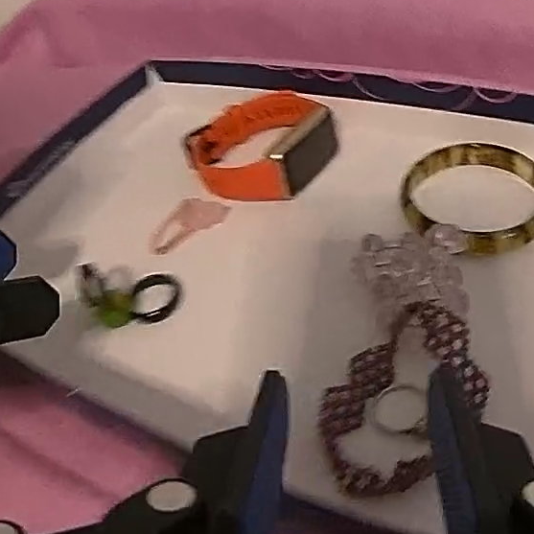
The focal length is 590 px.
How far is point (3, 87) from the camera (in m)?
0.408
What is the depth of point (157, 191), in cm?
26.6
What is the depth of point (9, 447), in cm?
17.2
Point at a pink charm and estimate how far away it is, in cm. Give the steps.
Location: (198, 213)
Opposite edges: (149, 241), (218, 201)
Size in pixels = √((218 − 149)² + (241 − 201)²) = 80 px
Real size ≈ 3.4 cm
Depth = focal length × real size ÷ size in pixels = 590 × 3.4 ÷ 80 = 25.1 cm
